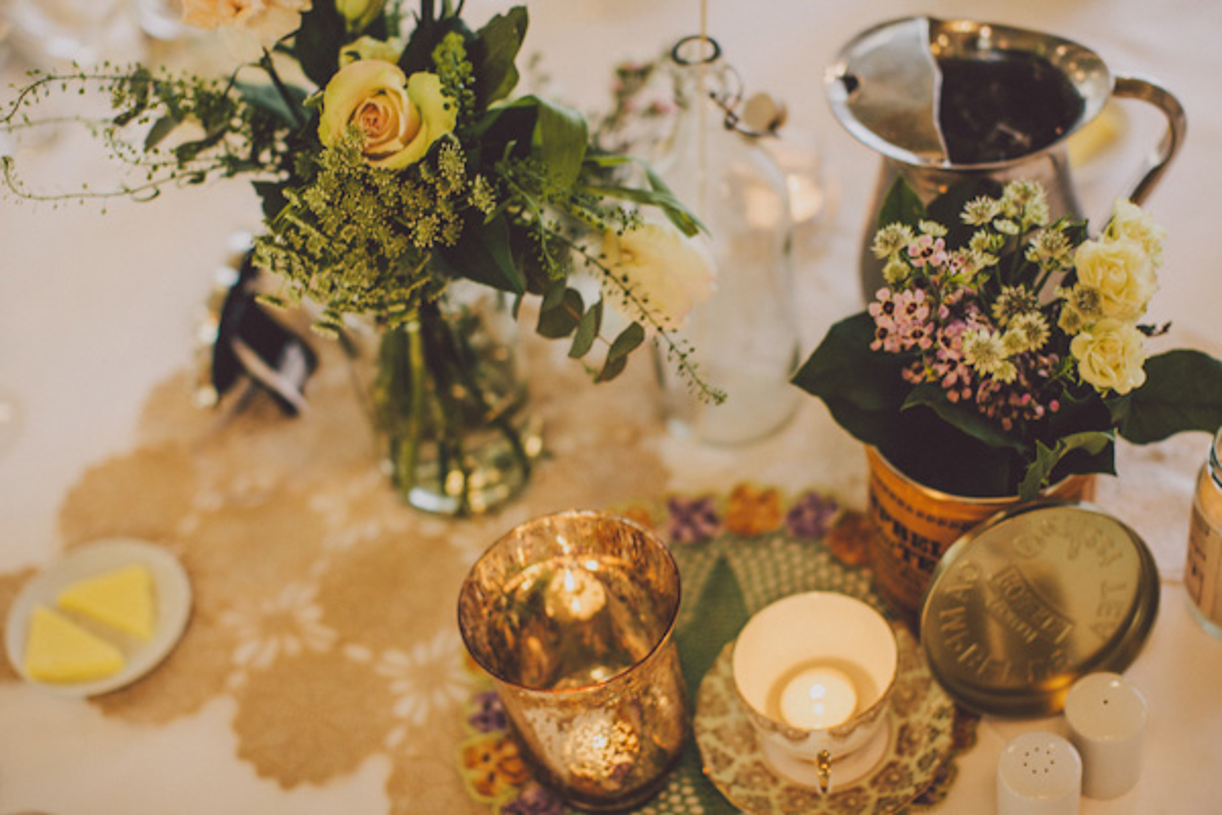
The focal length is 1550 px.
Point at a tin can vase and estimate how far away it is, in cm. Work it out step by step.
Pixel: (929, 526)
Edges: (870, 551), (1092, 475)
Size in pixels = sqrt((1092 - 870)^2 + (551 - 475)^2) = 235 px
Real size ≈ 10.6 cm
Depth = focal length * real size / size in pixels = 1550 * 10.6 / 235 = 69.9 cm
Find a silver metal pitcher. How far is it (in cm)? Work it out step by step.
Pixel: (978, 111)
Edges: (831, 102), (1182, 119)
Size in pixels = sqrt((1182 - 831)^2 + (119 - 102)^2) = 351 px
Real size ≈ 16.8 cm
Depth = focal length * real size / size in pixels = 1550 * 16.8 / 351 = 74.2 cm
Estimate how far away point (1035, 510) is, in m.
0.65
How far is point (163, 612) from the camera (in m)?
0.80
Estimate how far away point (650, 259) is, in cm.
68.4
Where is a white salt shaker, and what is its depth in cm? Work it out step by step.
Pixel: (1106, 732)
Edges: (1102, 673), (1113, 797)
Size in pixels = sqrt((1113 - 1102)^2 + (797 - 673)^2) = 124 px
Real size ≈ 5.3 cm
Depth = focal length * real size / size in pixels = 1550 * 5.3 / 124 = 66.2 cm
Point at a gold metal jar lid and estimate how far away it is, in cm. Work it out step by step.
Pixel: (1037, 606)
Edges: (931, 669), (1143, 545)
Size in pixels = sqrt((1143 - 931)^2 + (669 - 545)^2) = 246 px
Real size ≈ 10.8 cm
Depth = focal length * real size / size in pixels = 1550 * 10.8 / 246 = 68.0 cm
